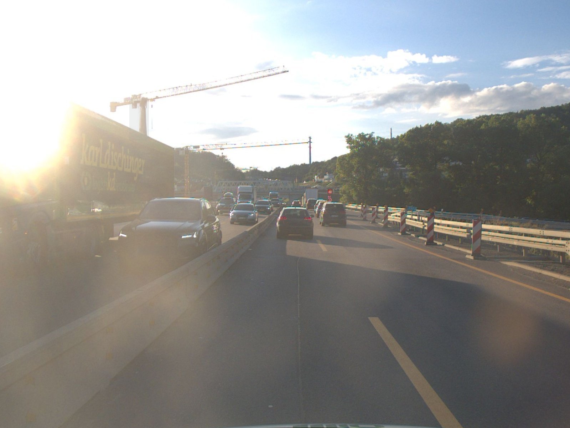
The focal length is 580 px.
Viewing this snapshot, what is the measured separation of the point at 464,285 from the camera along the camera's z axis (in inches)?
456

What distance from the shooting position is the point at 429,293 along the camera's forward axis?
35.1 feet

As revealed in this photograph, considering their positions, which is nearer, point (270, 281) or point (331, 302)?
point (331, 302)

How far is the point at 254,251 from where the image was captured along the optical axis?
1992 cm

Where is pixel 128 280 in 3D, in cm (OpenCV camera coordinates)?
(-324, 132, 1208)

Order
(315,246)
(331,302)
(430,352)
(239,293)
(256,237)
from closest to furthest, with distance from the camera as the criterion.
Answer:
(430,352) → (331,302) → (239,293) → (315,246) → (256,237)

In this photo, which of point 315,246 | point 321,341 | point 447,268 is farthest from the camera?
point 315,246

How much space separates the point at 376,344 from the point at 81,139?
11042mm

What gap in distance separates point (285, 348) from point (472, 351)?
208 cm

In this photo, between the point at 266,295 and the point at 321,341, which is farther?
the point at 266,295

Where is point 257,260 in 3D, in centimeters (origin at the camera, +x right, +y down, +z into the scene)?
(-79, 128, 1653)

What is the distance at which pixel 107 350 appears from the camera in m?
5.04

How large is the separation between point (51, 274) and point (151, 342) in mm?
7823

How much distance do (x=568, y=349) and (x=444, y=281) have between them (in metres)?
5.78

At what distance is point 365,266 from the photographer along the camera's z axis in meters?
15.2

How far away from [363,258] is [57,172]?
29.3 ft

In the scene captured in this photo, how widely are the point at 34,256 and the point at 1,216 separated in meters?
1.17

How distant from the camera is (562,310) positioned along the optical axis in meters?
8.75

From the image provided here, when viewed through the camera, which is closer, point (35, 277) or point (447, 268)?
point (35, 277)

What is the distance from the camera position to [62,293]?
10.3m

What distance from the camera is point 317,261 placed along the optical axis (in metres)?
16.6

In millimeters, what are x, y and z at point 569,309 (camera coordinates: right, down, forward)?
(4536, 1445, 9023)

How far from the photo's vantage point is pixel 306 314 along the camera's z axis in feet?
27.7
